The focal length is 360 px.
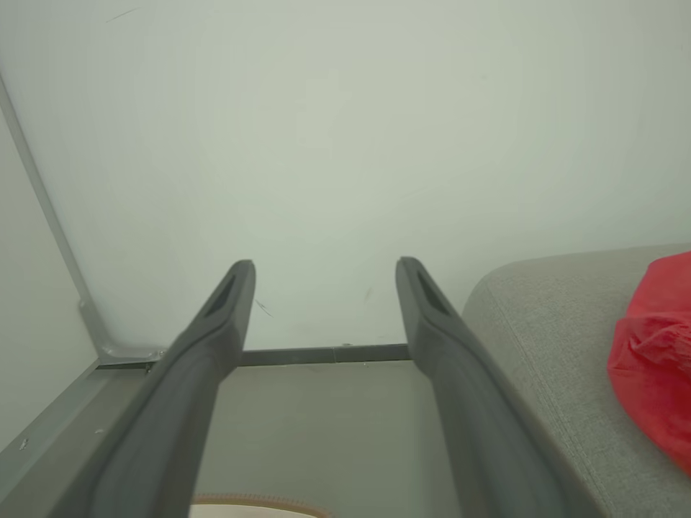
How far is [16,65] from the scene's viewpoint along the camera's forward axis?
0.709 metres

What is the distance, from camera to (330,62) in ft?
2.192

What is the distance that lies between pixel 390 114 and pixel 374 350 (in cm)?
54.9

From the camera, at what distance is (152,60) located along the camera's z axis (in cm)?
69.2

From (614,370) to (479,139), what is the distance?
50.7 cm

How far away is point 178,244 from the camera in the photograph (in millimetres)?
842

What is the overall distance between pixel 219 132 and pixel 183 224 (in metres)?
0.236

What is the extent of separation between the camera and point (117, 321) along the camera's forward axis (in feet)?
3.097

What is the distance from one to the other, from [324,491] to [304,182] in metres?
0.605

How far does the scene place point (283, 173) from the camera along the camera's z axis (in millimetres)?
757

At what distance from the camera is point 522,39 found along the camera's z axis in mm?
628

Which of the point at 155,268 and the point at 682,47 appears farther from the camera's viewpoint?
the point at 155,268

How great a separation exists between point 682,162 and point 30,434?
4.650 ft

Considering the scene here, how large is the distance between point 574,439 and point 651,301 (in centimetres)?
12.6

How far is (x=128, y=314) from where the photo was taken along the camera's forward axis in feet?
3.065

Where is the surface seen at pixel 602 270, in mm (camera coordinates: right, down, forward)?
(317, 15, 467)

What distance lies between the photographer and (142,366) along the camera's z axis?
3.277ft

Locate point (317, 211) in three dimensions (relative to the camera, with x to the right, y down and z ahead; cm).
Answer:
(-6.0, -10.2, 78.3)

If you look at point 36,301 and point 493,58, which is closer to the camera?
point 493,58

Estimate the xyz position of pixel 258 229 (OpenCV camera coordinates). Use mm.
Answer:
(-200, -68, 811)
